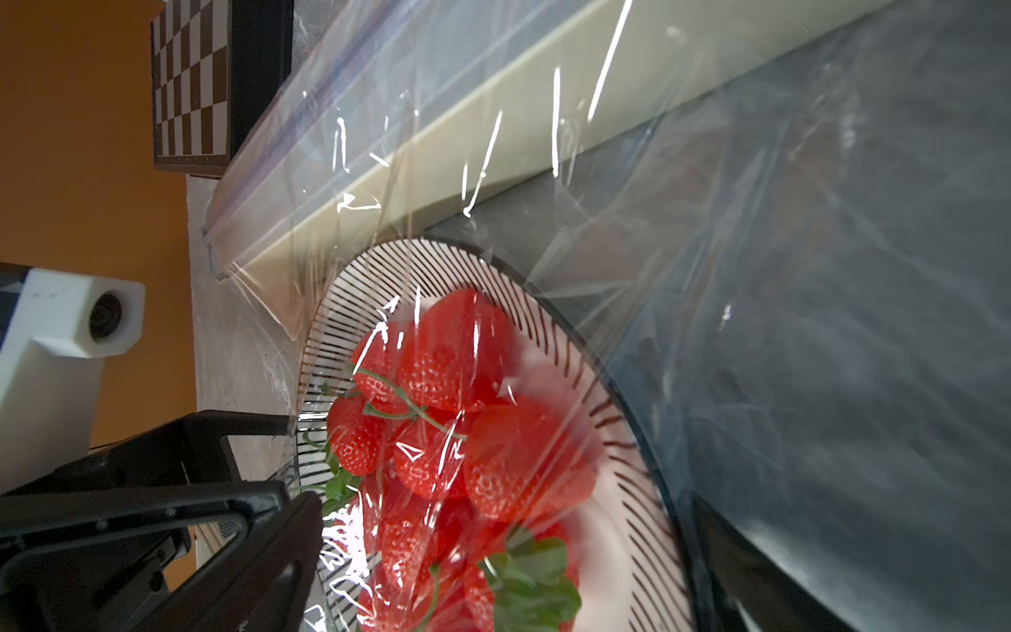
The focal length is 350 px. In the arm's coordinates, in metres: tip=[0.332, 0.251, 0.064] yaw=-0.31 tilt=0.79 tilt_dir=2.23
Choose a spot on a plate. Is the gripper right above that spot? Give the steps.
Plate: at (633, 582)
Where the gripper would land: (527, 488)
Offset right in the image ≈ 0.029 m
Offset up in the image ≈ -0.016 m
Image right, in the arm's axes = (cos(yaw), sin(yaw)) = (cos(-0.31), sin(-0.31)) = (0.952, -0.305)
Image up, in the arm's axes = (-sin(yaw), cos(yaw)) = (0.305, 0.952)
Move = offset right × image right + offset up × image up = 0.029 × (0.952, -0.305) + (-0.016) × (0.305, 0.952) = (0.023, -0.024) m
Target = tip + move = (0.332, 0.251) + (0.023, -0.024) = (0.355, 0.227) m
Length of the move = √(0.023² + (-0.024)²) = 0.033 m
Lined up (within 0.02 m)? 0.033 ≥ 0.02, so no
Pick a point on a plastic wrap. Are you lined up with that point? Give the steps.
Plastic wrap: at (724, 178)
Where the gripper would land: (527, 488)
Offset right in the image ≈ 0.043 m
Offset up in the image ≈ 0.086 m
Image right, in the arm's axes = (cos(yaw), sin(yaw)) = (cos(-0.31), sin(-0.31)) = (0.952, -0.305)
Image up, in the arm's axes = (-sin(yaw), cos(yaw)) = (0.305, 0.952)
Move = offset right × image right + offset up × image up = 0.043 × (0.952, -0.305) + 0.086 × (0.305, 0.952) = (0.067, 0.069) m
Target = tip + move = (0.332, 0.251) + (0.067, 0.069) = (0.399, 0.320) m
Length of the move = √(0.067² + 0.069²) = 0.096 m
Lined up (within 0.02 m)? 0.096 ≥ 0.02, so no
